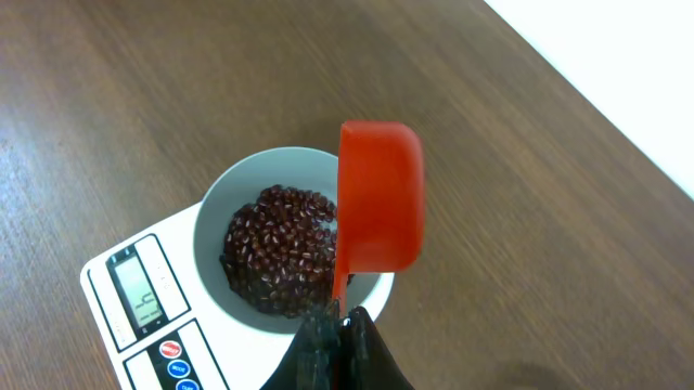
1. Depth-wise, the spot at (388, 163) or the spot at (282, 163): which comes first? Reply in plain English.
The spot at (388, 163) is nearer.
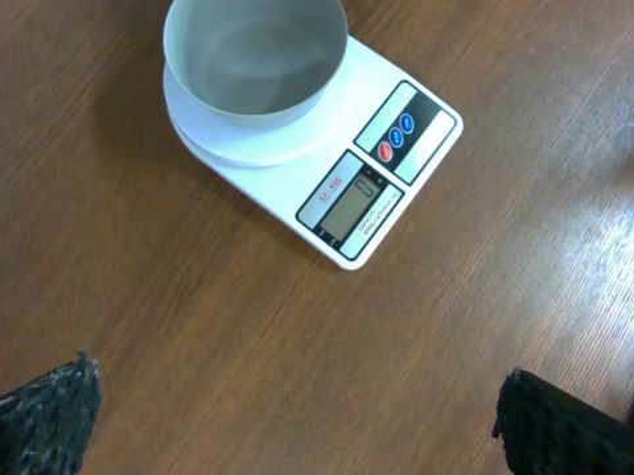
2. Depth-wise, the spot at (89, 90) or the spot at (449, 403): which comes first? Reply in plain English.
The spot at (449, 403) is nearer.
